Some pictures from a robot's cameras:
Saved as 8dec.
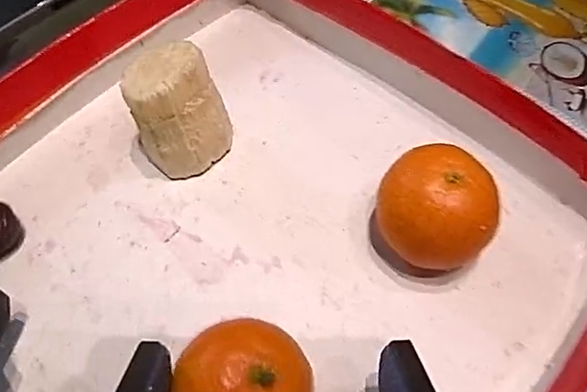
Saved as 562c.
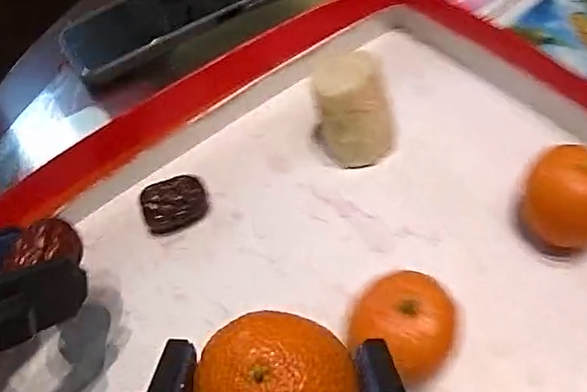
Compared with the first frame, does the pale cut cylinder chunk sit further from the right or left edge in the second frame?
Left
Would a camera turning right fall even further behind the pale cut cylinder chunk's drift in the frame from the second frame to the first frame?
Yes
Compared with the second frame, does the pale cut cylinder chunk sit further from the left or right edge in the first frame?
Right
